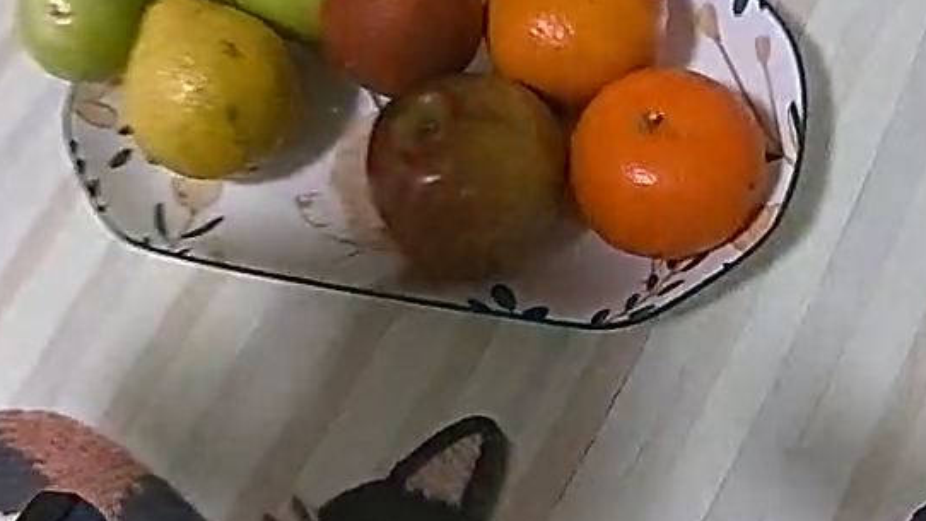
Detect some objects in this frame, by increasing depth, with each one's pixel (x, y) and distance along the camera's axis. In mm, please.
- reddish brown fruit: [467, 173], 311 mm
- orange fruit: [665, 163], 311 mm

